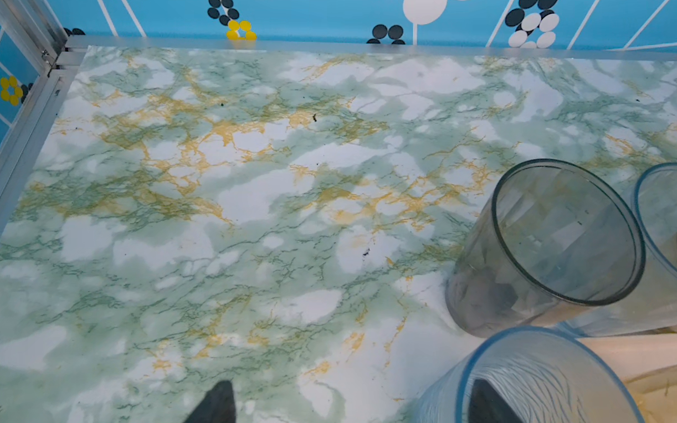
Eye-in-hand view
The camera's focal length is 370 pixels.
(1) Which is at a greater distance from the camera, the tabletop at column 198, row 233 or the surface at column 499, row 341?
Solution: the tabletop at column 198, row 233
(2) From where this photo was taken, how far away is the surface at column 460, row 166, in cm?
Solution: 38.7 centimeters
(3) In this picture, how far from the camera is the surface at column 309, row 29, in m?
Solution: 0.480 meters
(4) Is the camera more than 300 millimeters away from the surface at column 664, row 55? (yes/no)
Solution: yes
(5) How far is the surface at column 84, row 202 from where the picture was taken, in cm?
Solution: 35.4 centimeters
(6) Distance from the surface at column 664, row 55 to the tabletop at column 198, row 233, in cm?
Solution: 63.0 centimeters
